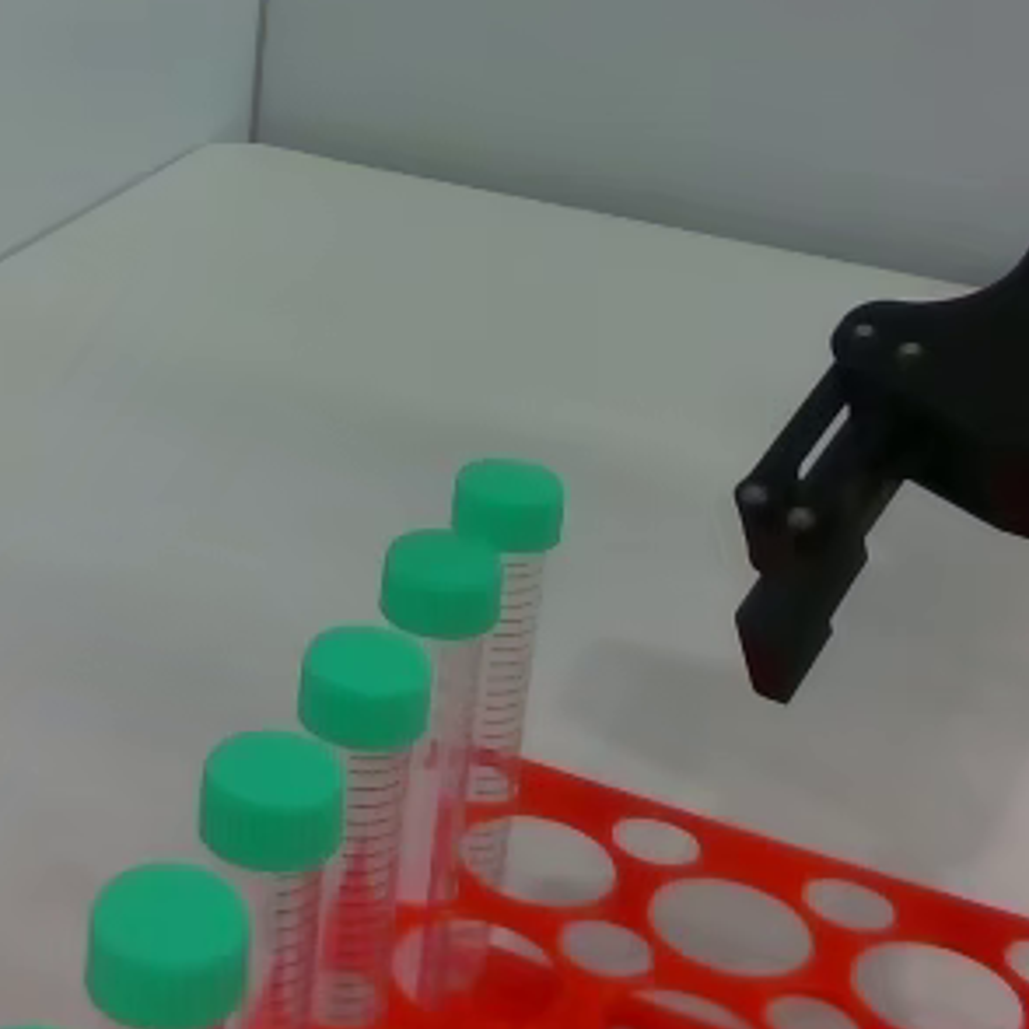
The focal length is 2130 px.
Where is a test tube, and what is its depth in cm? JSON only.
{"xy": [166, 964], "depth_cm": 26.7}
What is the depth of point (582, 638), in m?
0.583
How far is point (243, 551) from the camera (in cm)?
61.5
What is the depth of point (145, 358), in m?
0.739
